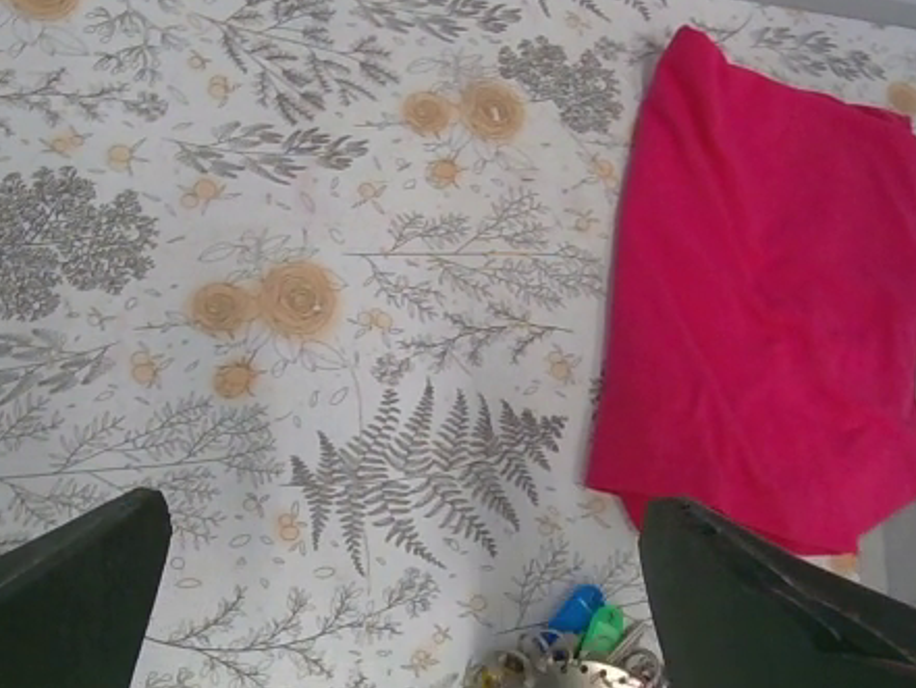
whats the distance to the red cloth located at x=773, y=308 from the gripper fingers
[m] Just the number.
0.410
